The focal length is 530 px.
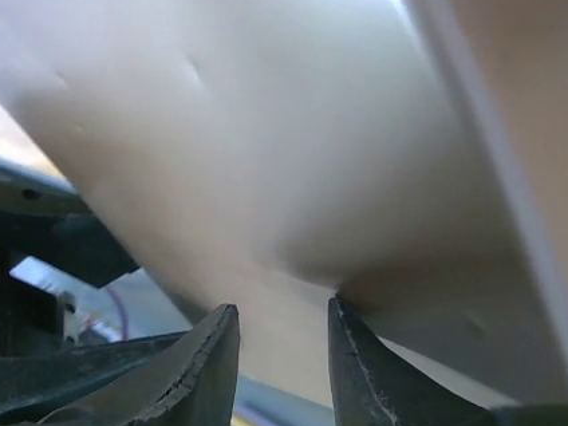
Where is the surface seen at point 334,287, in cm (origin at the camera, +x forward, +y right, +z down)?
(13.8, 1.3, 2.0)

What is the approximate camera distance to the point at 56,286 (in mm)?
271

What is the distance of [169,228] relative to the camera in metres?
0.178

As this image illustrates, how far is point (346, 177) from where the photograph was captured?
107 millimetres

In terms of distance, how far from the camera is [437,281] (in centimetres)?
11.1

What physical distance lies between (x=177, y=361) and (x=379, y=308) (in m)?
0.056

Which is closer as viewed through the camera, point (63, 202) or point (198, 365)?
point (198, 365)

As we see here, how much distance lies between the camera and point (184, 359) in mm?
98

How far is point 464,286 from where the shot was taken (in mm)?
107

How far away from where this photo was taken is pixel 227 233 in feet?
0.507

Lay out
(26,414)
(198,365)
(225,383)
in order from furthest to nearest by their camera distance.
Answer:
1. (26,414)
2. (225,383)
3. (198,365)

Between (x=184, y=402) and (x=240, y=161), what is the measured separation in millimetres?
62

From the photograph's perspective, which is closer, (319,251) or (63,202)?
(319,251)

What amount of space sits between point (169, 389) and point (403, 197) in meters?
0.054

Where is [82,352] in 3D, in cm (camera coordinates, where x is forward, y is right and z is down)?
(20.7, -7.9, 5.5)

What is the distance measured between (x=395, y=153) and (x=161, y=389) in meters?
0.056

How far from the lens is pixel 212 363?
104mm

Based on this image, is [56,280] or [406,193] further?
[56,280]

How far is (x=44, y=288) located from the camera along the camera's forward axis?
0.266 m

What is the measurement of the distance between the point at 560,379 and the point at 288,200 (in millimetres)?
71

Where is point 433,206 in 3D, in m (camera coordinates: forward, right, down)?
(0.098, 0.028, -0.001)

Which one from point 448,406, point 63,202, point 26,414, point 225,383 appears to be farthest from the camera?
point 63,202

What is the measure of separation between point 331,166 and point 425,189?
2.0 cm
